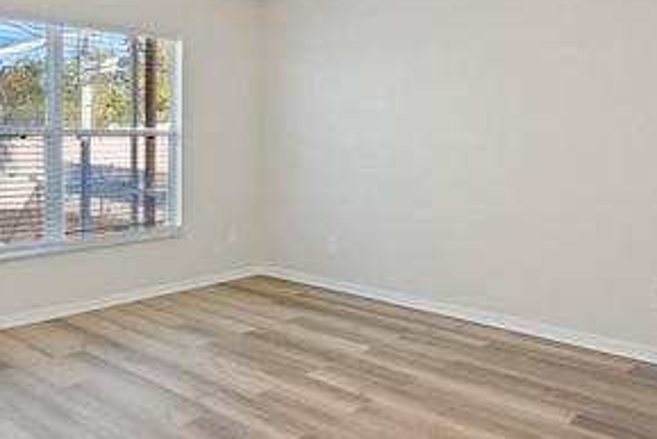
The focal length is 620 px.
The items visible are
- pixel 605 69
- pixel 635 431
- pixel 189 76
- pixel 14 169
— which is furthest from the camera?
pixel 189 76

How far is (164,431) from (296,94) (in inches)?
130

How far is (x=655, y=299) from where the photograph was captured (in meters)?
3.59

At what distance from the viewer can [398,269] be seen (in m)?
4.91

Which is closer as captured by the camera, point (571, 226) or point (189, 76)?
point (571, 226)

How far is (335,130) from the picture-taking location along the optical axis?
206 inches

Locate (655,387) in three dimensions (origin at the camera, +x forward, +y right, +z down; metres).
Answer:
(3.27, 1.69, 0.85)

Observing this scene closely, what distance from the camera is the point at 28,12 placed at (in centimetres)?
428

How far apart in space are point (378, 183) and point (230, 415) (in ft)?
7.87

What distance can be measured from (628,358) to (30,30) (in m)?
4.44

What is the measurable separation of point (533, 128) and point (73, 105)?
3.32 m

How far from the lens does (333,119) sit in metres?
5.23

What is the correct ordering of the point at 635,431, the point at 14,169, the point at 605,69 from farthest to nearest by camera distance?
the point at 14,169 > the point at 605,69 > the point at 635,431

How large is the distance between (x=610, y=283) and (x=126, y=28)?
153 inches

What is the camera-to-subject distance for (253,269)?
19.5 feet

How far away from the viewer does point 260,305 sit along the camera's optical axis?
4.88 metres

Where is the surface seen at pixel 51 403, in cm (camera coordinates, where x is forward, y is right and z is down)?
(322, -132, 86)

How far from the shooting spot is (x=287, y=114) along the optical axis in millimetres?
5608

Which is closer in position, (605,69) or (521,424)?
(521,424)

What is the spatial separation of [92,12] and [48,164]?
1165 mm

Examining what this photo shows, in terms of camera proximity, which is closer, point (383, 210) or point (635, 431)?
point (635, 431)

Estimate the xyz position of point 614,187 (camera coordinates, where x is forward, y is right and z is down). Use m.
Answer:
(3.67, 1.73, -0.20)

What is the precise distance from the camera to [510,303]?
426 centimetres
